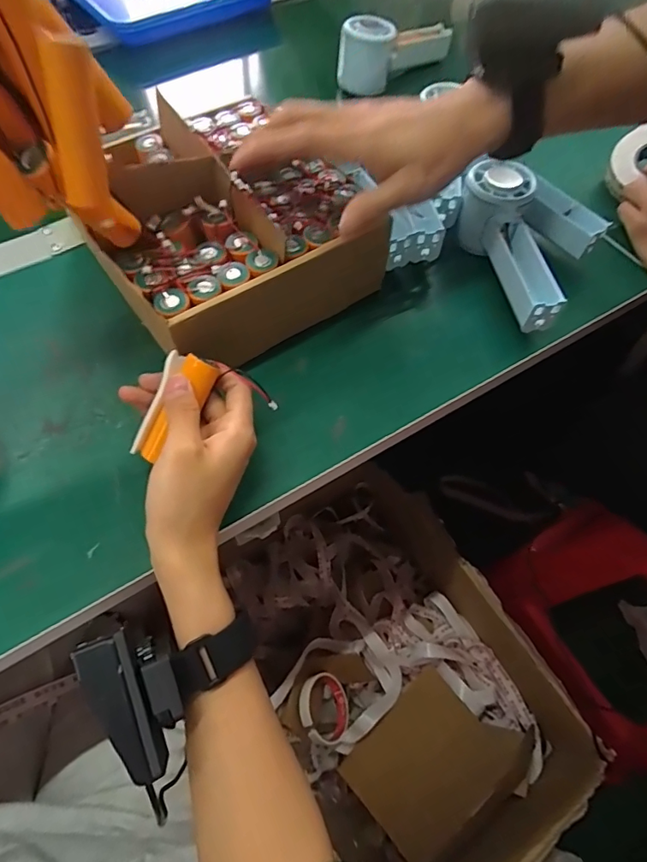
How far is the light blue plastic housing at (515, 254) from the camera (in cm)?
40.9
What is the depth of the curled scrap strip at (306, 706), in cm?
67.9
